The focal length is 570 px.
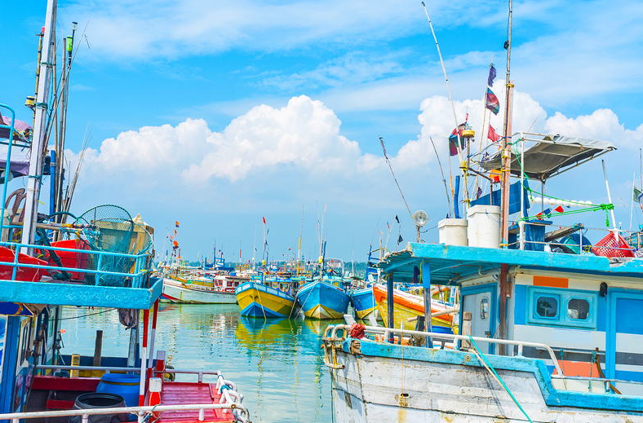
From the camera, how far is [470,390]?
8884 mm

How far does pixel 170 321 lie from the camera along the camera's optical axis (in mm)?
41314

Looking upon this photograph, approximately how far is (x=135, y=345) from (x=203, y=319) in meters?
33.6

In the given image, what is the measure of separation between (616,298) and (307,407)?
8.94 metres

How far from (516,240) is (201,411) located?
254 inches

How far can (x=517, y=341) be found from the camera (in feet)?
31.3

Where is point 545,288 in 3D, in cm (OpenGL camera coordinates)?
(393, -137, -1016)

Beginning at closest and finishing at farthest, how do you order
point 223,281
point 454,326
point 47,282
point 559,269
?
1. point 47,282
2. point 559,269
3. point 454,326
4. point 223,281

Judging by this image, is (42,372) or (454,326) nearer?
(42,372)

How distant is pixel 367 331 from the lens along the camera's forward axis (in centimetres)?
949

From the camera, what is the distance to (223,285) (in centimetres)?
6584

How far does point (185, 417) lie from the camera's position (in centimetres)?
910

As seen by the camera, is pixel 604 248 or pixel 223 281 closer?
pixel 604 248

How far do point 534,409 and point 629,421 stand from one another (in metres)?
1.59

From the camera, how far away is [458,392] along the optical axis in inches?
349

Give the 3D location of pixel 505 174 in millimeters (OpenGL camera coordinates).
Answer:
(3387, 671, -10689)

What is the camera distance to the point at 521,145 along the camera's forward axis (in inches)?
424

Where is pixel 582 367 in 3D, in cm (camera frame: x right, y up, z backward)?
(452, -271, -1002)

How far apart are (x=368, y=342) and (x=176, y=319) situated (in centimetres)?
3692

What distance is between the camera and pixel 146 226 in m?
9.44

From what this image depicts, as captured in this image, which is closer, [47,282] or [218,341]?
[47,282]

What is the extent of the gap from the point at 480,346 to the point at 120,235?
685cm

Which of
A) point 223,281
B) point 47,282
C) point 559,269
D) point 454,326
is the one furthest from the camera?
point 223,281
